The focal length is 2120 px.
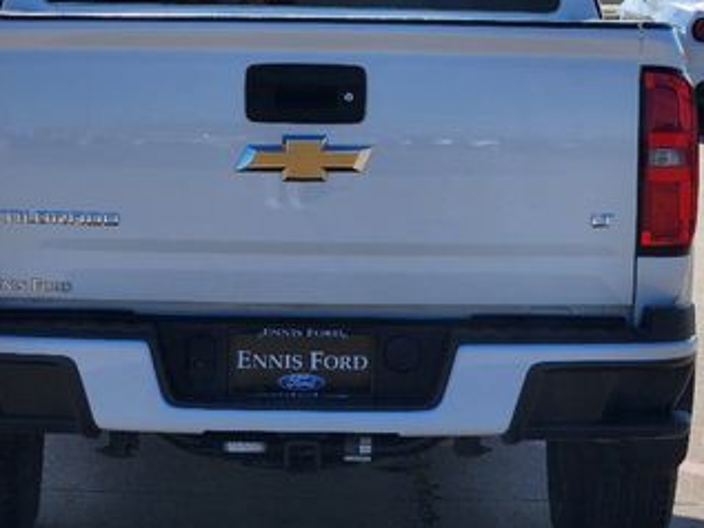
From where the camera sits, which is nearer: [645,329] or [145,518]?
[645,329]

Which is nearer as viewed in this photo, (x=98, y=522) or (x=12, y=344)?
(x=12, y=344)

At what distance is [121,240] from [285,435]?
0.63 metres

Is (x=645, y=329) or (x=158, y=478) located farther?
(x=158, y=478)

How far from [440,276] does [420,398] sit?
12.2 inches

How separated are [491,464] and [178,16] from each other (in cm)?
256

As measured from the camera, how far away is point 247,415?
5202mm

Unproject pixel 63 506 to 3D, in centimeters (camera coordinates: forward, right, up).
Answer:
(652, -89, -75)

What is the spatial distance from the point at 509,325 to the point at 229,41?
3.18 feet

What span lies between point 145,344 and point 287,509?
157 cm

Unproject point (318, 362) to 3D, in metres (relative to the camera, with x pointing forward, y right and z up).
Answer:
(5.23, -0.08, -0.24)

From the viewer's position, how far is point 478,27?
16.7ft

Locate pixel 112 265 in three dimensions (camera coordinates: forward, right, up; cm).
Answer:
(516, -58, 0)

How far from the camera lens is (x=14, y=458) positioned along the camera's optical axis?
5.86 meters

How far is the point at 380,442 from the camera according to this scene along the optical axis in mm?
5296

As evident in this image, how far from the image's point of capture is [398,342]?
5218 millimetres

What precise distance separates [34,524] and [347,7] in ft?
6.08

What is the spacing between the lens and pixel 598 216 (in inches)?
203

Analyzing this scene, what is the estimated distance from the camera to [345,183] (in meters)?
5.12

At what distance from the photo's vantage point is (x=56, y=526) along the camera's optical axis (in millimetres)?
6303

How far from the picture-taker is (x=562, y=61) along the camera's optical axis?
5.10 metres
